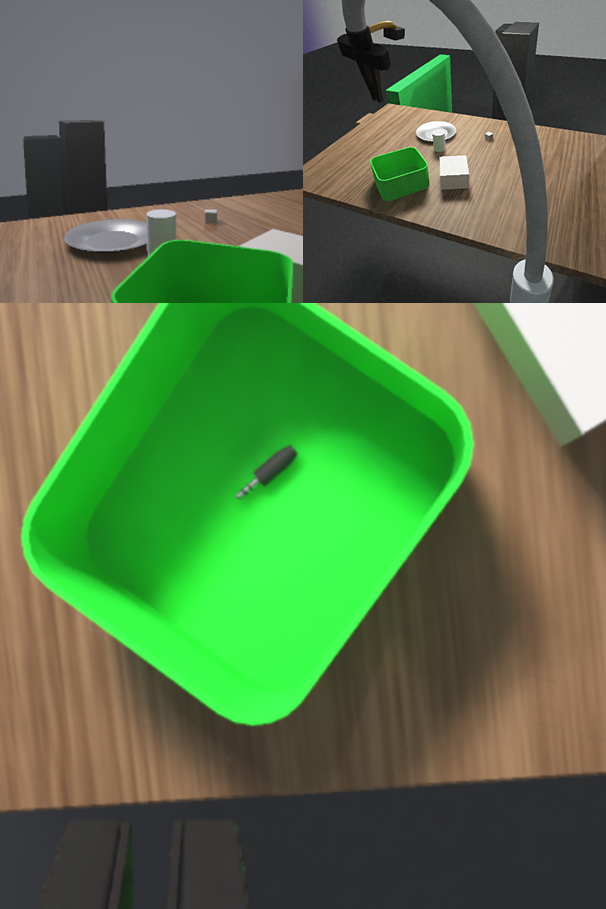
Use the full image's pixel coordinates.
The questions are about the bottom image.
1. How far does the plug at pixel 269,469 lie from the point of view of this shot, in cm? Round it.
46 centimeters.
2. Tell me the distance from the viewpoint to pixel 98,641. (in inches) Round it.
19 inches.
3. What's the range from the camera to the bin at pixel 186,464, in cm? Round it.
48 centimeters.
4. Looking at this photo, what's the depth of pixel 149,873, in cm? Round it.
138 centimeters.
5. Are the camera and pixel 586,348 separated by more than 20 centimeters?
Yes.
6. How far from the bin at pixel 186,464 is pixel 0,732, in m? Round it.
0.18 meters.
